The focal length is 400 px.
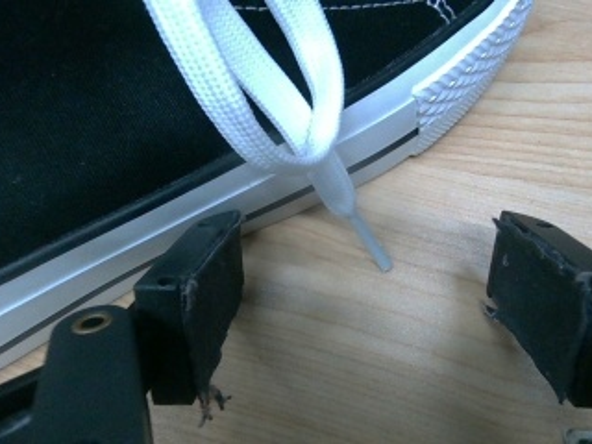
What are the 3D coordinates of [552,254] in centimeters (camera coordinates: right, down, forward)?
(4.6, 0.6, 6.8)

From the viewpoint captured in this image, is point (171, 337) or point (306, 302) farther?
point (306, 302)

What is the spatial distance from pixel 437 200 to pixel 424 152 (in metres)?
0.018

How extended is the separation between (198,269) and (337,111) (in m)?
0.046

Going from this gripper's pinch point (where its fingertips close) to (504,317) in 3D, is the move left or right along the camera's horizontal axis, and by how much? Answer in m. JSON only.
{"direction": "right", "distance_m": 0.031}

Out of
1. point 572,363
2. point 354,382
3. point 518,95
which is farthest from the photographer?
point 518,95

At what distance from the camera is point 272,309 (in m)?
0.108

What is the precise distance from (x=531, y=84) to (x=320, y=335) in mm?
117

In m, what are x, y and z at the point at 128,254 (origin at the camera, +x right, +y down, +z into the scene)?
(-0.041, 0.008, 0.102)

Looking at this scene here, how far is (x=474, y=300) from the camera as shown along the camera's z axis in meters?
0.102

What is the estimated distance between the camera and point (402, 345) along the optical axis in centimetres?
9.9

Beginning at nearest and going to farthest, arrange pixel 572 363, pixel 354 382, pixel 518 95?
pixel 572 363 < pixel 354 382 < pixel 518 95

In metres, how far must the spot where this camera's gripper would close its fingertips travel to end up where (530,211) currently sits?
0.052

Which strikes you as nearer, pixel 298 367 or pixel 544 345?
pixel 544 345

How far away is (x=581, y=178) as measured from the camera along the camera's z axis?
11.7 cm

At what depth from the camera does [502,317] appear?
0.092 m

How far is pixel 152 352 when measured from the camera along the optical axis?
0.067 m

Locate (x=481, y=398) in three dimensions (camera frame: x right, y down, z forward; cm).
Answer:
(4.4, 4.2, 9.1)

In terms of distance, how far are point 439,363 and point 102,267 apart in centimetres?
8.5

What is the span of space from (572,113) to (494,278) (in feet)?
0.262

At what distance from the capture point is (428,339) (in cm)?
9.9

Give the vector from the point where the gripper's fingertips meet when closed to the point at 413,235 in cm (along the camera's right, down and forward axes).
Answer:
(1.6, -0.2, 0.2)

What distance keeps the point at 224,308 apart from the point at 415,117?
73mm

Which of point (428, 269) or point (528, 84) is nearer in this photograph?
point (428, 269)

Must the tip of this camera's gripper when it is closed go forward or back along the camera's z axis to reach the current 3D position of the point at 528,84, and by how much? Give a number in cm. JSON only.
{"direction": "forward", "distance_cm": 2.7}

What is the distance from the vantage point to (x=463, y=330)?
99 mm

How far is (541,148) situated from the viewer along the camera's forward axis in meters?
0.124
